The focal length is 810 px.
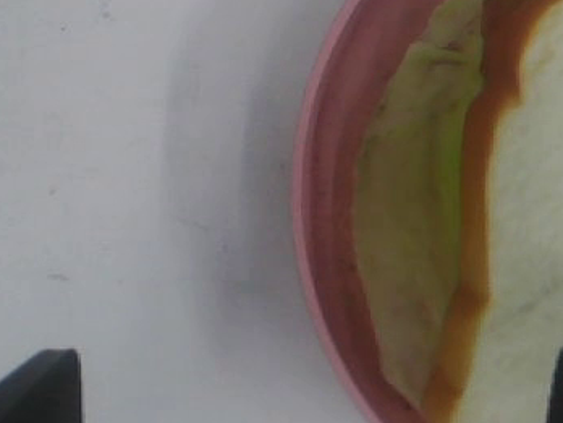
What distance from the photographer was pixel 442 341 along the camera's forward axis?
229mm

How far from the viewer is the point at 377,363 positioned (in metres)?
0.245

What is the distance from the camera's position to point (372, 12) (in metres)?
0.240

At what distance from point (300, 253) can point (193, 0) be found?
0.286 ft

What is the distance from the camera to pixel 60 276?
24.9cm

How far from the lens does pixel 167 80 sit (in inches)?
9.96

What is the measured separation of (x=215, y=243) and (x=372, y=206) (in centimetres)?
5.1

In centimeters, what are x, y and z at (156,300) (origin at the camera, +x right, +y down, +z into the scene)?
(-3.9, 2.8, 25.3)

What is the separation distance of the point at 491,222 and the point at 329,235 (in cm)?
5.3

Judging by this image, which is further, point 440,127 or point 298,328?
point 298,328

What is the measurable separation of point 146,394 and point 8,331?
4.5 centimetres

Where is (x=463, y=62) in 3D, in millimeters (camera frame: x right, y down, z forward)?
(53, -43, 233)

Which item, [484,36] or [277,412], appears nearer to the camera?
[484,36]

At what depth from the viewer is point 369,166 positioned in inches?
9.68

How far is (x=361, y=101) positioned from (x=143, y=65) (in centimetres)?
6.8

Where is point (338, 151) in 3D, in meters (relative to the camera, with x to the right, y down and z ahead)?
(0.018, -0.019, 0.250)

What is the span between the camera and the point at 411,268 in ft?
0.781

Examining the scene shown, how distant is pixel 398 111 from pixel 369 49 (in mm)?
22

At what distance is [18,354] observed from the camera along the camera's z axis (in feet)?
0.812

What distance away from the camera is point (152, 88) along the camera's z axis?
0.828 ft

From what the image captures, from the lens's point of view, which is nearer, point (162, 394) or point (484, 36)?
point (484, 36)
